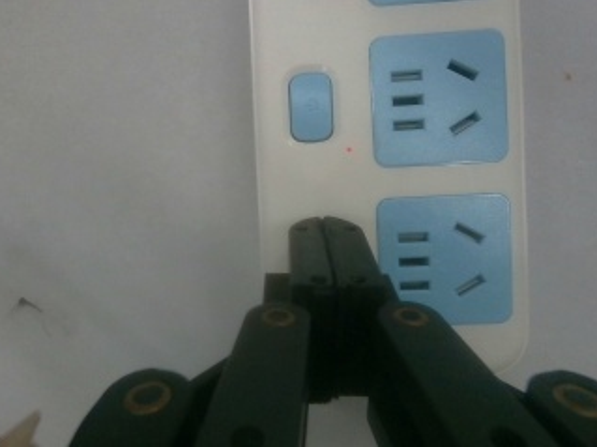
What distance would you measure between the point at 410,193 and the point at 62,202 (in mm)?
116

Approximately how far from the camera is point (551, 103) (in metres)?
0.133

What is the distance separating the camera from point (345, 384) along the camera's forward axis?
3.16 inches

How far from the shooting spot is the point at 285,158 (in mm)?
108

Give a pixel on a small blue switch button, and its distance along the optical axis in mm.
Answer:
(309, 107), 106 mm

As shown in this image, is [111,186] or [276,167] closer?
[276,167]

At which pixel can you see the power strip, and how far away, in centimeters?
(309, 186), 10.7 centimeters

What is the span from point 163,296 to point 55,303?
39 mm

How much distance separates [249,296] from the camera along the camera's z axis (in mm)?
138

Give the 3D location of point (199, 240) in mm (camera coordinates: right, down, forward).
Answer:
(-34, 6, 138)

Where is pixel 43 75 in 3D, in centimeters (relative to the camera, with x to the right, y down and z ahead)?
(-8.8, -5.1, 13.7)

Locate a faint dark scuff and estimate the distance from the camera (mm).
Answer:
[25,305], 141 mm

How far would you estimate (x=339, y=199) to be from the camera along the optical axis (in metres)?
0.107

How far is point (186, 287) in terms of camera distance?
139 millimetres

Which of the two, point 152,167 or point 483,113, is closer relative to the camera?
point 483,113

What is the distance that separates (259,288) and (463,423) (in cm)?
9.5

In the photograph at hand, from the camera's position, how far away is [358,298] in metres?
0.075

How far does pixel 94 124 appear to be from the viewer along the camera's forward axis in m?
0.137
